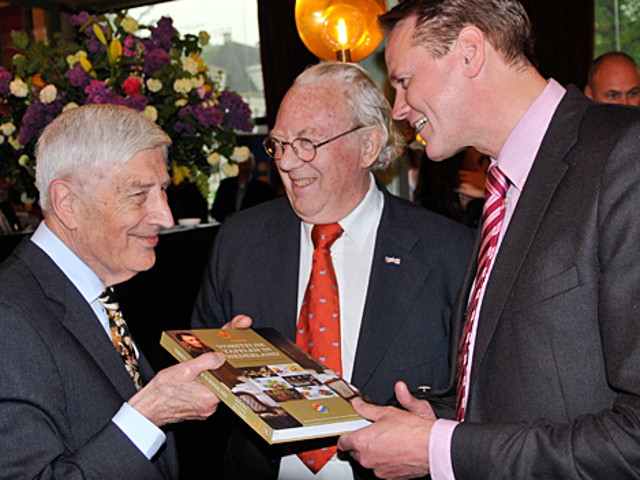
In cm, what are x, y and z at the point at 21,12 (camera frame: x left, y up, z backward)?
(479, 365, -995)

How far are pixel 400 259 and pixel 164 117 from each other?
2.02m

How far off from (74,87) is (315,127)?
6.28 feet

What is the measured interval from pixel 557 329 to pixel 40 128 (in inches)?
111

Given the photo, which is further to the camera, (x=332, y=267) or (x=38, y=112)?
(x=38, y=112)

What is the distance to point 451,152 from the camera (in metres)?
1.56

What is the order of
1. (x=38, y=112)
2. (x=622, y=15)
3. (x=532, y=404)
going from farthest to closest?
1. (x=622, y=15)
2. (x=38, y=112)
3. (x=532, y=404)

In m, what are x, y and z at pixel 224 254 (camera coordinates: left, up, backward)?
(0.32, -0.05, -2.15)

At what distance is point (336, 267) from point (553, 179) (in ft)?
2.92

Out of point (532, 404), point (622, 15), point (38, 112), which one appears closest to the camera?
point (532, 404)

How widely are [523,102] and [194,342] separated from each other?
0.95m

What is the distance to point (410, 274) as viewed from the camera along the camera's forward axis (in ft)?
6.48

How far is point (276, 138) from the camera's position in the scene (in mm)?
2056

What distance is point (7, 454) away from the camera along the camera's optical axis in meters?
1.27

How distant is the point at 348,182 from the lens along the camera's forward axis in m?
2.07

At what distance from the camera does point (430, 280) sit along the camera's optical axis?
6.54ft

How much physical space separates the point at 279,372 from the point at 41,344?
54cm

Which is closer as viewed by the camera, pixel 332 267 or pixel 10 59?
pixel 332 267

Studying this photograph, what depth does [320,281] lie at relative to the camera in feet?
6.56

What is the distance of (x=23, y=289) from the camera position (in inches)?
57.6

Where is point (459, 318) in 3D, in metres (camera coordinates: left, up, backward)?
(-0.35, -0.20, -1.63)

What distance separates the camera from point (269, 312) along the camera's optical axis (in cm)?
203
